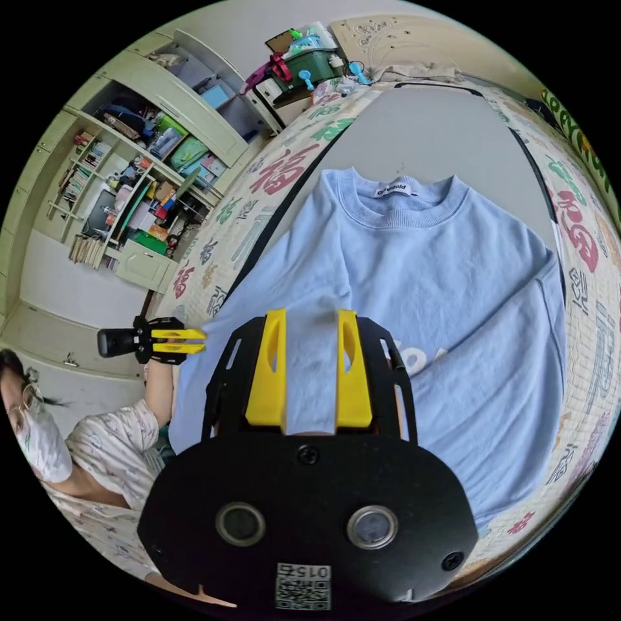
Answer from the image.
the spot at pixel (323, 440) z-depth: 4.8 cm
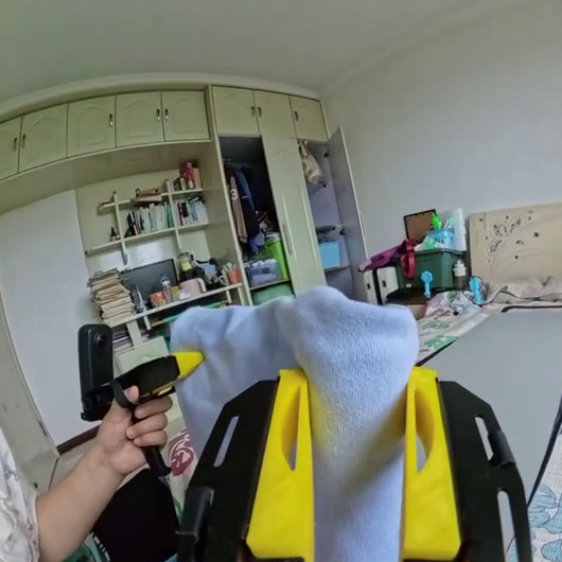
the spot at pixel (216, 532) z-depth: 5.3 cm
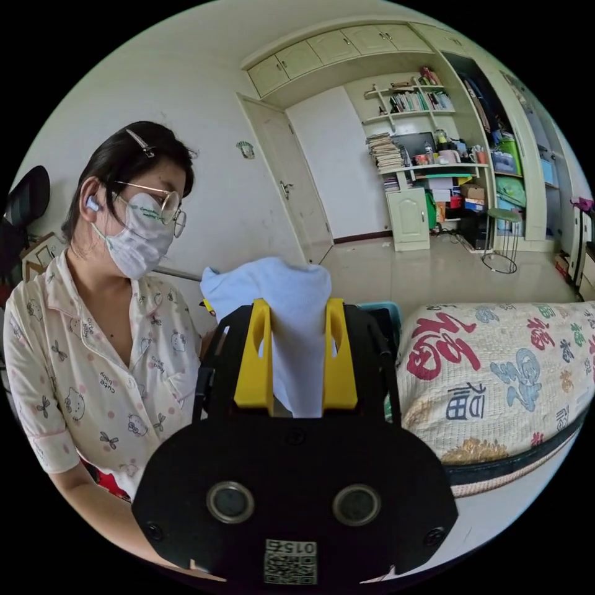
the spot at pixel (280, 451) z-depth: 4.1 cm
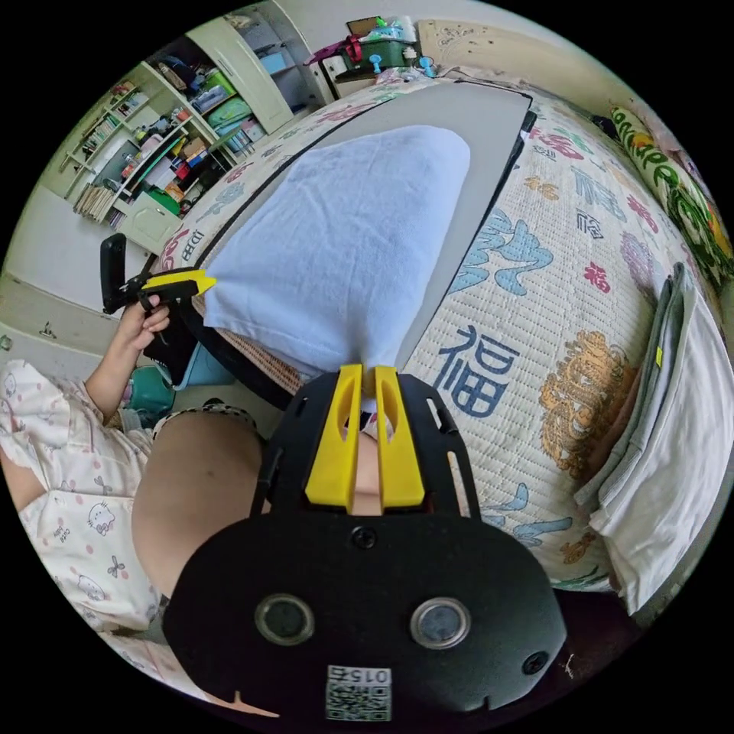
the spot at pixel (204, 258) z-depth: 47.2 cm
